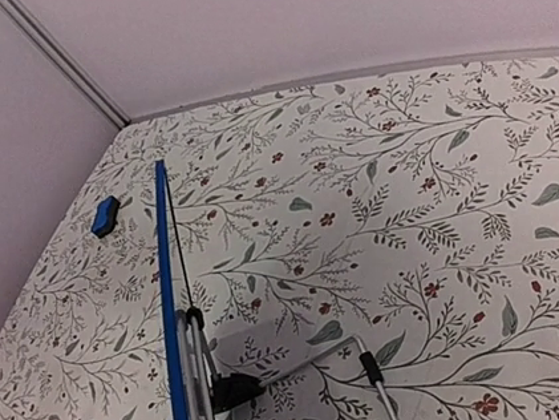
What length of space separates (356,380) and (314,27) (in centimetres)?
45.9

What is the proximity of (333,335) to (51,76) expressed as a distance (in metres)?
0.825

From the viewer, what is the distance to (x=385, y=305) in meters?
0.361

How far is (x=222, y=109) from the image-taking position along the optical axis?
2.406 feet

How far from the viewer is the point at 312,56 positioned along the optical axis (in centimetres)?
63.1

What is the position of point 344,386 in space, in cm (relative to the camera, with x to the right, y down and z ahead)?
(5.1, 13.8, 33.6)

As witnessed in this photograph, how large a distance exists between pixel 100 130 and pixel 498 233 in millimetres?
877

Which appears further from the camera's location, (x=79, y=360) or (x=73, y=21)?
(x=73, y=21)

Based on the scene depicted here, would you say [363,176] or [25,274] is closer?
[363,176]

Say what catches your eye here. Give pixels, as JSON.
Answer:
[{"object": "wire stand", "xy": [391, 415]}]

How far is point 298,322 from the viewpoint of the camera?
39.8 centimetres

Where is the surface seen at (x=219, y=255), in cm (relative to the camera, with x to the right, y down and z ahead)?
(-6.8, 5.2, 51.0)

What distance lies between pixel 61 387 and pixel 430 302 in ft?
1.567

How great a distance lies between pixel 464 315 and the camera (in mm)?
318

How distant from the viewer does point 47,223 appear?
0.865 metres

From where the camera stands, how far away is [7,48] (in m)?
0.775

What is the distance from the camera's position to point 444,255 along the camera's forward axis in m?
0.359

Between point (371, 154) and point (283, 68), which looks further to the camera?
point (283, 68)
